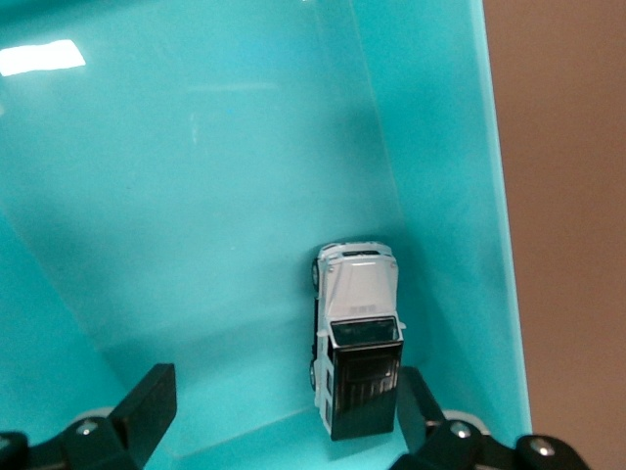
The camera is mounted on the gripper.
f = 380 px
I'd like the distance from the camera to point (x=602, y=401).
Answer:
35.5 cm
Tell me the distance from the camera to point (x=428, y=342).
Answer:
28.0 cm
Guess how far point (x=509, y=271) is from the lens.
Answer:
16.0 cm
camera to point (x=150, y=139) distance pls
Answer:
21.1 cm
At what distance from the camera does point (x=454, y=298) appear?
Answer:
21.8 cm
If I'm looking through this camera, how far away is point (x=375, y=264)?
Answer:
22.9 cm
Please tell me the depth of point (x=230, y=16) as seen from the camera.
Answer:
19.8 cm
